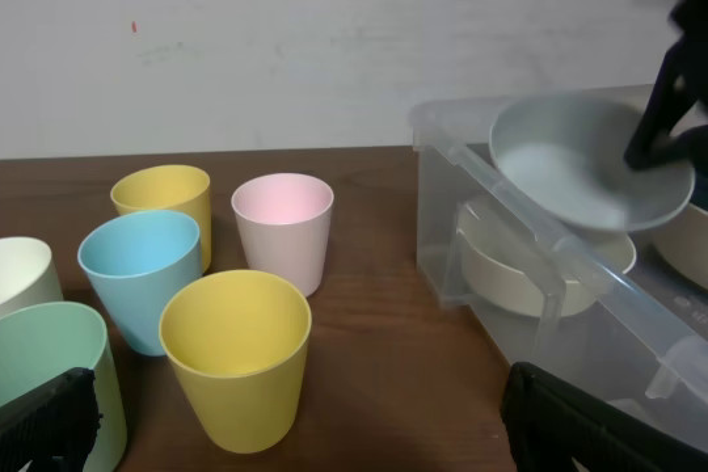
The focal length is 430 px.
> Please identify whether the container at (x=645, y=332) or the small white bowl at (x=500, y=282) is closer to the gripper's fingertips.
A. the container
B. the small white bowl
A
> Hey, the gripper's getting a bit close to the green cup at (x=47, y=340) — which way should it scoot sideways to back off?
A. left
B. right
B
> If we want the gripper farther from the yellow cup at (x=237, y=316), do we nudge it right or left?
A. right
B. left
A
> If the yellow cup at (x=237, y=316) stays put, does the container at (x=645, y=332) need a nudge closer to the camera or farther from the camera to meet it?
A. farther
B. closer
A
